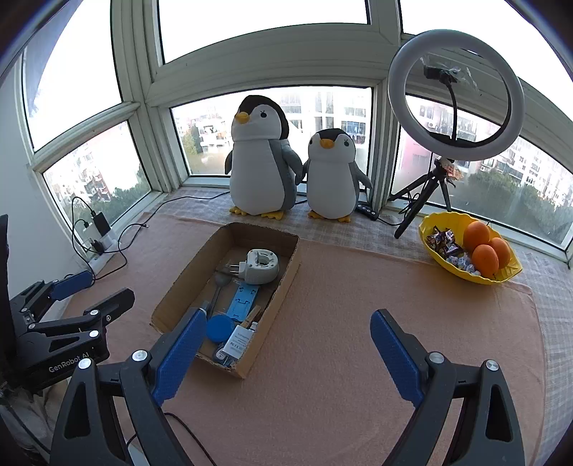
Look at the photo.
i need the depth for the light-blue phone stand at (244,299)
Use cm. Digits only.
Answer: 37.4
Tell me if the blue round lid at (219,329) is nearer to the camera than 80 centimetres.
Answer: yes
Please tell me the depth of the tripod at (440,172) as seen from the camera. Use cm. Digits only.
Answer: 36.4
